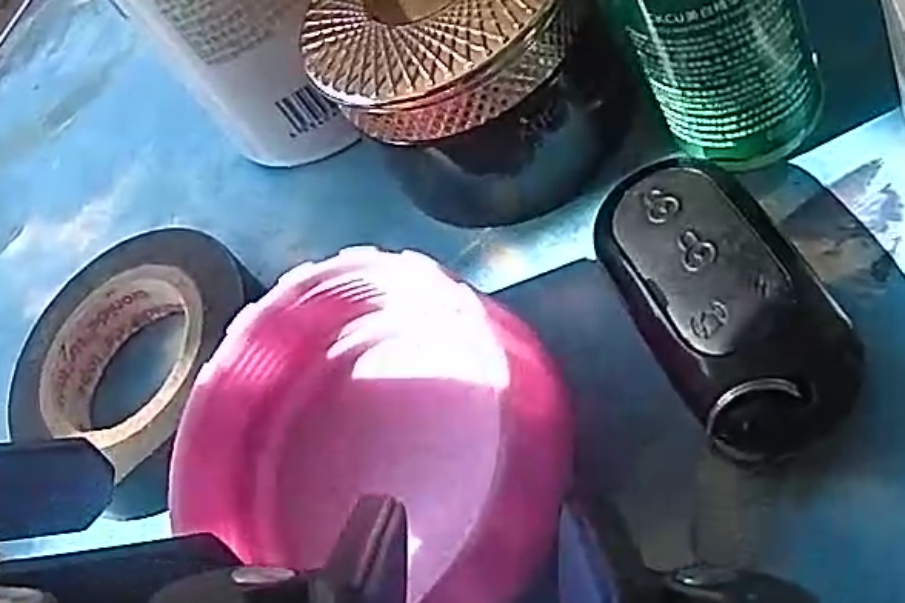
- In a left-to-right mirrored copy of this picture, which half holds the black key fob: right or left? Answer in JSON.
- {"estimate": "left"}
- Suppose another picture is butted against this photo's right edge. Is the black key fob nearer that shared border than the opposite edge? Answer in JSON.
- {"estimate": "yes"}
